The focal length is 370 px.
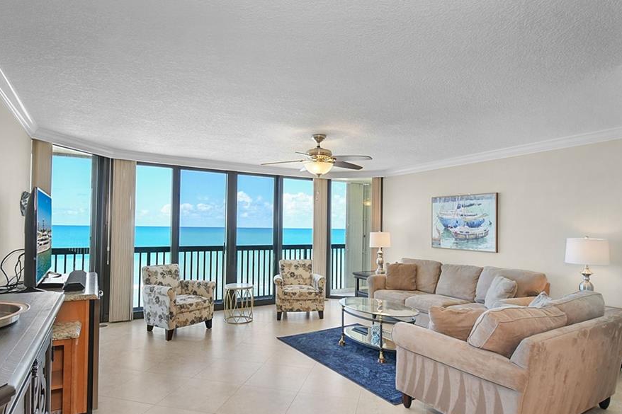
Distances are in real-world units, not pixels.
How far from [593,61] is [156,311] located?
16.1 ft

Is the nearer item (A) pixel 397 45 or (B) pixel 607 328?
(A) pixel 397 45

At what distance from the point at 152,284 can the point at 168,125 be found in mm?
2171

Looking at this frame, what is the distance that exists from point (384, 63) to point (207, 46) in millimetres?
1101

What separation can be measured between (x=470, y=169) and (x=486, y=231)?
0.94 metres

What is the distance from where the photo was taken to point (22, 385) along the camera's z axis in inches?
39.0

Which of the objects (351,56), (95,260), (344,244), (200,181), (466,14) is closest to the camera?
(466,14)

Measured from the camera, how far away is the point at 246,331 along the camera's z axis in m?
4.93

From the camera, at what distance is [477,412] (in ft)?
7.87

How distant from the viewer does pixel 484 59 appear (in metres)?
2.38

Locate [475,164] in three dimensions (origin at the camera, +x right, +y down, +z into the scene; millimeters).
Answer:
(2397, -617, 5534)

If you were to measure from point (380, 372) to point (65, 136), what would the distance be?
4.42m

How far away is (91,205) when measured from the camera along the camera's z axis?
522 centimetres

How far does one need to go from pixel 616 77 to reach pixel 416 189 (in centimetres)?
387

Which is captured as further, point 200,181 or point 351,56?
point 200,181

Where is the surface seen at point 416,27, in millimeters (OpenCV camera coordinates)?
(552, -939, 1993)

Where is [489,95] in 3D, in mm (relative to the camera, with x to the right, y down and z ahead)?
(1410, -878, 3015)

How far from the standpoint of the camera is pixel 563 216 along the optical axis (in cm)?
449

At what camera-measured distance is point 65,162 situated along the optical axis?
5.18 m

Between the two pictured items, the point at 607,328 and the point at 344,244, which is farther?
the point at 344,244

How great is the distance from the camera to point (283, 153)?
5249 millimetres

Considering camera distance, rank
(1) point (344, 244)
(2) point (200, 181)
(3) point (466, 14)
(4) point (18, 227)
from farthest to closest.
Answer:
(1) point (344, 244), (2) point (200, 181), (4) point (18, 227), (3) point (466, 14)

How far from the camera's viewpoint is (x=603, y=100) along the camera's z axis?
3133 millimetres
